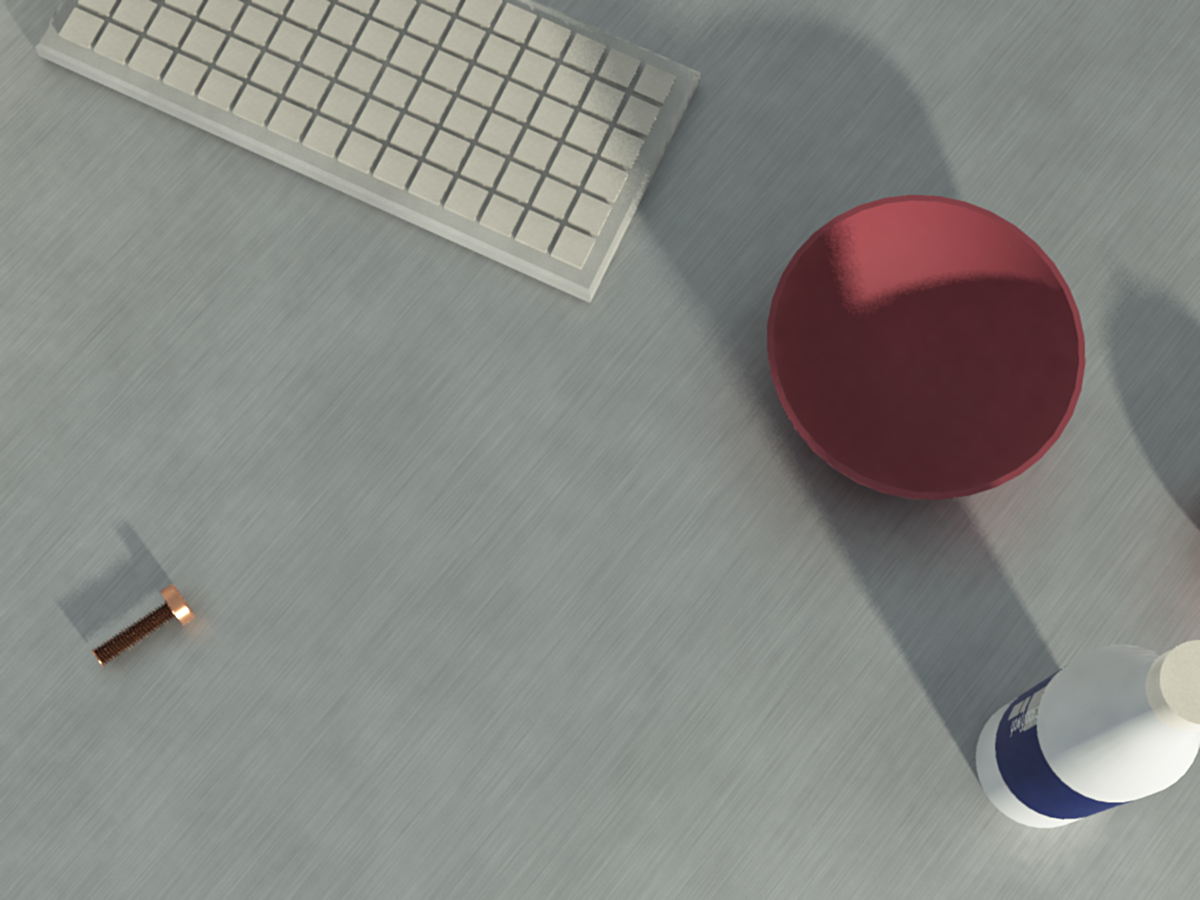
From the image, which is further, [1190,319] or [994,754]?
[1190,319]

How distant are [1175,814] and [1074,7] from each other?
40.8 centimetres

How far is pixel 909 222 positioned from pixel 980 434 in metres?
0.106

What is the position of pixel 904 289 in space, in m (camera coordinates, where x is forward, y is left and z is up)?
(0.987, -0.148, 0.078)

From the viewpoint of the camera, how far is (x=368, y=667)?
935 millimetres

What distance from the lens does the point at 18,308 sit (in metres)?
0.975

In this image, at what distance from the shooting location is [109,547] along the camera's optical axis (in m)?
0.946

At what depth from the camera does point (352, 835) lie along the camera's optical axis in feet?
3.001

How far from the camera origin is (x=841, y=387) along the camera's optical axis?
0.975 metres

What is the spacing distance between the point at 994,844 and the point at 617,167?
36.6 centimetres

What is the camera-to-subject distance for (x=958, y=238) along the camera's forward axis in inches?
38.17

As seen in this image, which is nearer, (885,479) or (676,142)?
(885,479)

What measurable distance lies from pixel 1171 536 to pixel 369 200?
1.368 ft

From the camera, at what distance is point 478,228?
0.980 metres

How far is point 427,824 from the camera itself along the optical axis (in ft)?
3.009

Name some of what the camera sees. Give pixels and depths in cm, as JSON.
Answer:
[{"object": "bolt", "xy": [146, 625], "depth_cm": 92.4}, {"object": "bowl", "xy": [925, 347], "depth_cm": 98.3}]

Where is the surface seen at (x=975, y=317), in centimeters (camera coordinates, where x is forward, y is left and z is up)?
(98.3, -18.1, 6.4)
